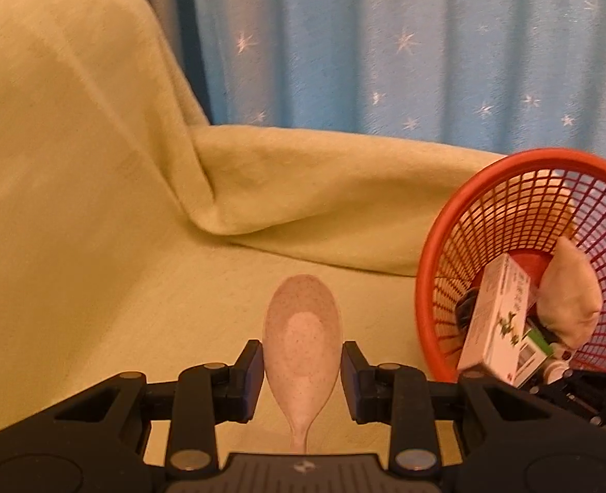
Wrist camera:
- foreground pick, the spot at pixel 212,43 vs the spot at pixel 136,276: The spot at pixel 136,276
- the spot at pixel 300,345 farther than the spot at pixel 324,460 by: 71 millimetres
- estimated depth of the spot at pixel 84,9: 312 millimetres
